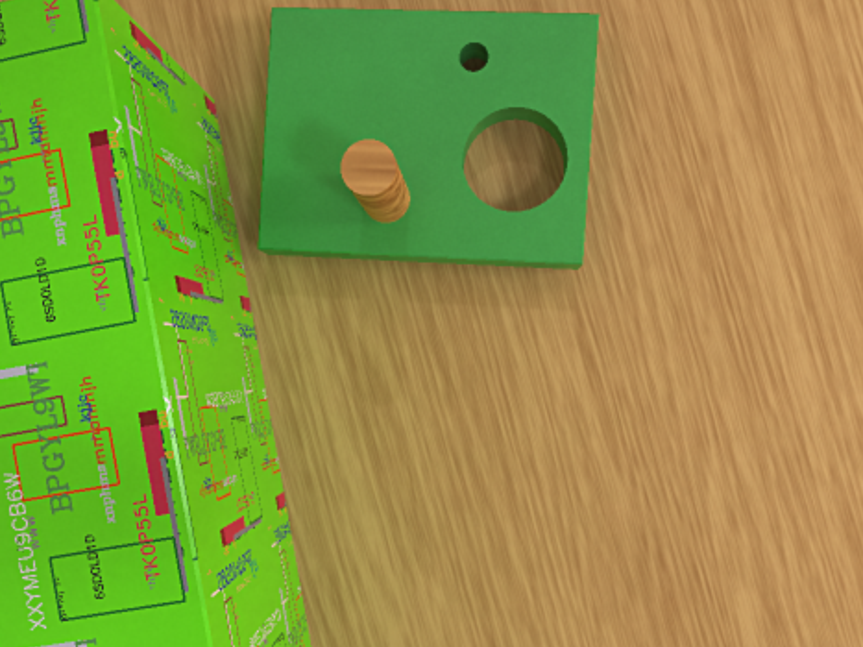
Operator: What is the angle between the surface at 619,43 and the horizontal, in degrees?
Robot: 0
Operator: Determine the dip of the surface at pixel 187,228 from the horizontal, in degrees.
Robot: 90
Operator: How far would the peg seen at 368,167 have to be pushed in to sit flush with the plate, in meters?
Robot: 0.044
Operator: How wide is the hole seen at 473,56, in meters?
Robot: 0.008
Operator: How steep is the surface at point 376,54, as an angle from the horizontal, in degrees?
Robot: 0
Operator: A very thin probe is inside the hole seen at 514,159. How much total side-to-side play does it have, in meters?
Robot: 0.030
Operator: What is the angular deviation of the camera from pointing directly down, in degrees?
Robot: 4
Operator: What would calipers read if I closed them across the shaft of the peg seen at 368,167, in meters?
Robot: 0.014
